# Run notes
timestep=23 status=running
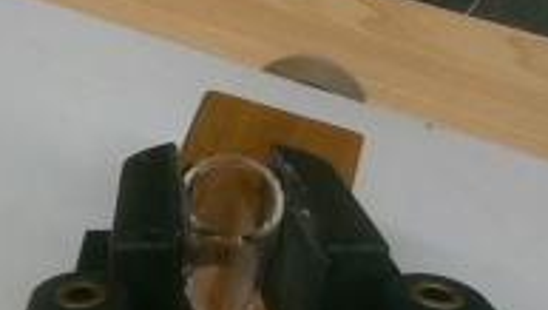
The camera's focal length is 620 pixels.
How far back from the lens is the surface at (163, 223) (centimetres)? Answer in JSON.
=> {"value_cm": 7.7}
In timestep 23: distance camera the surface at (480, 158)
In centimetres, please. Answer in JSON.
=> {"value_cm": 25.1}
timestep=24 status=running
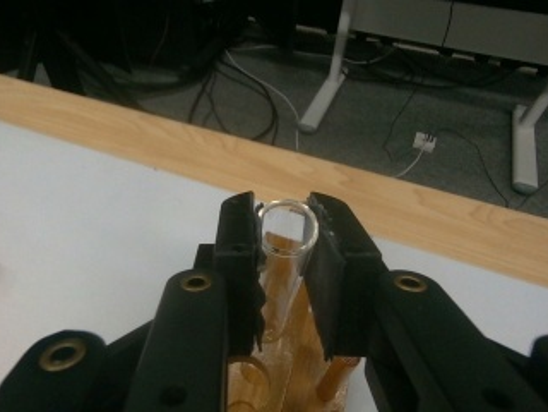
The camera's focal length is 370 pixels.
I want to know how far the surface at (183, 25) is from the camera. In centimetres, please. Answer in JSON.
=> {"value_cm": 139.0}
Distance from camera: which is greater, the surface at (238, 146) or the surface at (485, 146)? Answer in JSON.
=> {"value": "surface at (485, 146)"}
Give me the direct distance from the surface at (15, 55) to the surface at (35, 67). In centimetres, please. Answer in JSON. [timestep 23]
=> {"value_cm": 1.1}
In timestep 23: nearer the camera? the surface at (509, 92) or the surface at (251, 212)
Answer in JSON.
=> {"value": "surface at (251, 212)"}
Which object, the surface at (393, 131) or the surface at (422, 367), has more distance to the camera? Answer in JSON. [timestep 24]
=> {"value": "surface at (393, 131)"}
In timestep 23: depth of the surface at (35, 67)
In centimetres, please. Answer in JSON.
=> {"value_cm": 24.2}
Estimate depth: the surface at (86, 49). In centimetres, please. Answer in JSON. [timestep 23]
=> {"value_cm": 25.1}
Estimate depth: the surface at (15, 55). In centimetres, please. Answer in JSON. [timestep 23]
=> {"value_cm": 24.4}
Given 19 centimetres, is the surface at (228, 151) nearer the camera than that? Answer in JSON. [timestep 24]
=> {"value": false}
